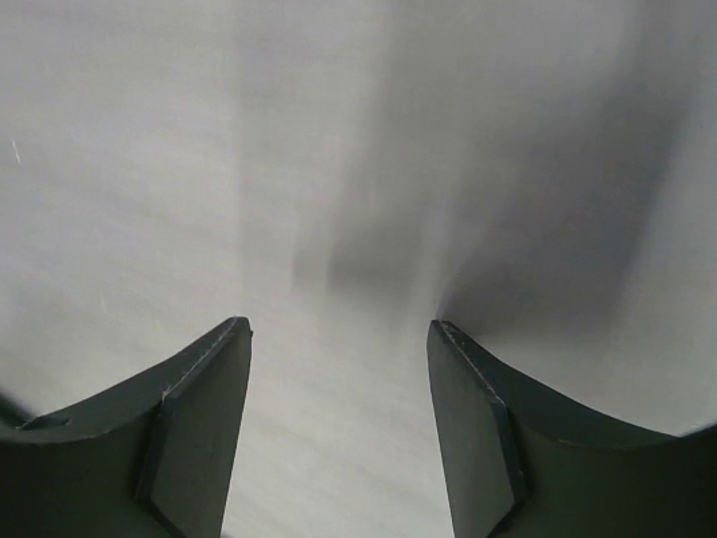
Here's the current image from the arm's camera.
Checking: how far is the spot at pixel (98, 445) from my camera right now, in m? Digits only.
0.060
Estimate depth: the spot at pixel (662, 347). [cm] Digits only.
12.4
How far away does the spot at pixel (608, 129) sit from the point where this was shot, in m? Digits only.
0.111
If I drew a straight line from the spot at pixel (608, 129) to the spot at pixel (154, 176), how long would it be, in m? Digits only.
0.144
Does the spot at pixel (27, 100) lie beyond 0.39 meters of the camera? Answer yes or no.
no
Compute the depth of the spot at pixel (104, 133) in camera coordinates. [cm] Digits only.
18.7
